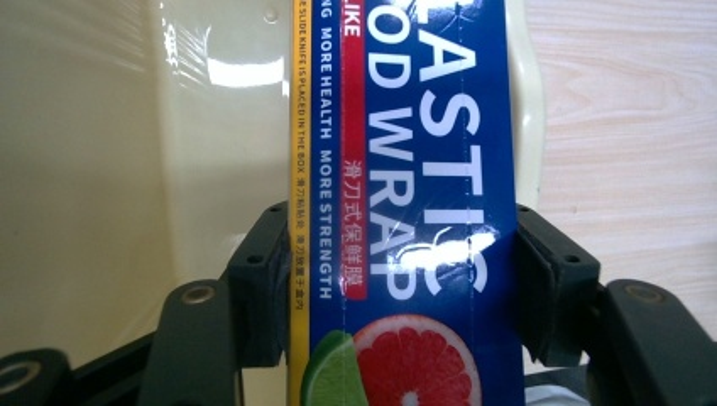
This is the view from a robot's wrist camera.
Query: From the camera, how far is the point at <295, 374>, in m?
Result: 0.08 m
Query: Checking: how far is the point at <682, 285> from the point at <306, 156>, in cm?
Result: 43 cm
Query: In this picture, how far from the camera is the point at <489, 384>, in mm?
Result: 81 mm
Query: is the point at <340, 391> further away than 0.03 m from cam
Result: Yep
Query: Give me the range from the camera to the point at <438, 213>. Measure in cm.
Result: 8 cm
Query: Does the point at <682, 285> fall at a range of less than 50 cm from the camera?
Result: Yep
